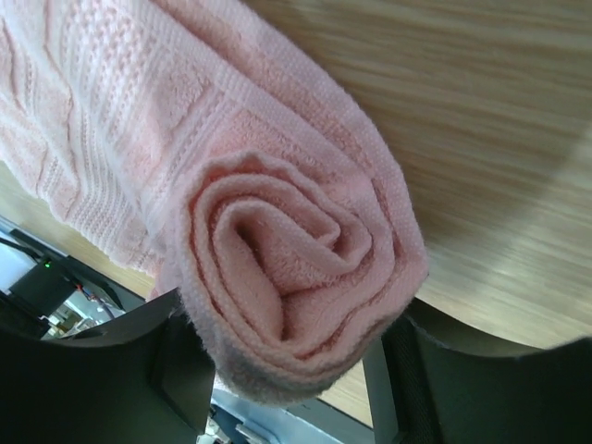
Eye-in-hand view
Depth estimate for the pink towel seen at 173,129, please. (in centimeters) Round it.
12 cm
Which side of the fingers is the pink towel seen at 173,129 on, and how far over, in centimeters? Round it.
left by 4 cm
